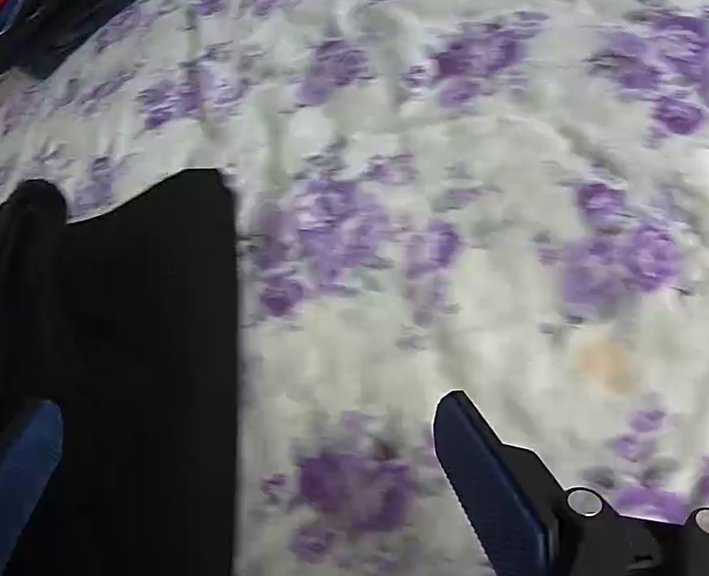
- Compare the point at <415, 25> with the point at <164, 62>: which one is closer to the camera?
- Looks like the point at <415, 25>.
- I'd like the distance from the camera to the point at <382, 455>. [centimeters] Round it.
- About 15 cm.
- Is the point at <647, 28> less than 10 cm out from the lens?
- No
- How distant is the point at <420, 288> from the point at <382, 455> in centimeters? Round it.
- It's about 5 cm.
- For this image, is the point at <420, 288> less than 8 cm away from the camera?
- No
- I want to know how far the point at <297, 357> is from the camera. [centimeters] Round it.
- Roughly 18 cm from the viewpoint.
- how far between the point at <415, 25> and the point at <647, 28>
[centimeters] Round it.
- About 11 cm apart.
